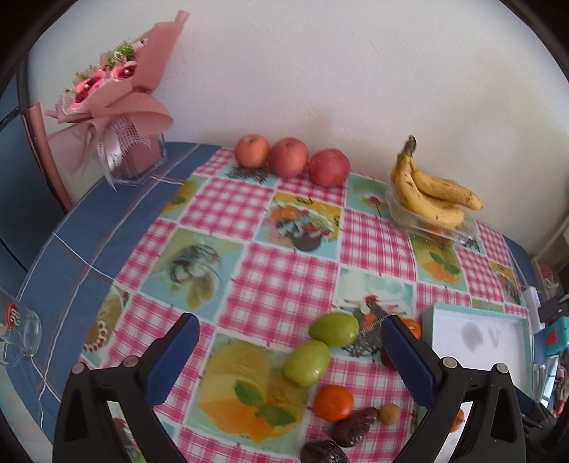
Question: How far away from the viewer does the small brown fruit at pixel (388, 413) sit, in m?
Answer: 0.157 m

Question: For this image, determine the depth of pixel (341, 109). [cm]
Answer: 34.4 cm

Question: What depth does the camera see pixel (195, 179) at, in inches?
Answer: 14.2 in

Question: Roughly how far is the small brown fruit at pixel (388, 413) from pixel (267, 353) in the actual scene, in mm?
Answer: 145 mm

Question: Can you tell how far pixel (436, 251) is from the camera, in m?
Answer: 0.317 m

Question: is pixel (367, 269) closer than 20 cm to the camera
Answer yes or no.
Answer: no

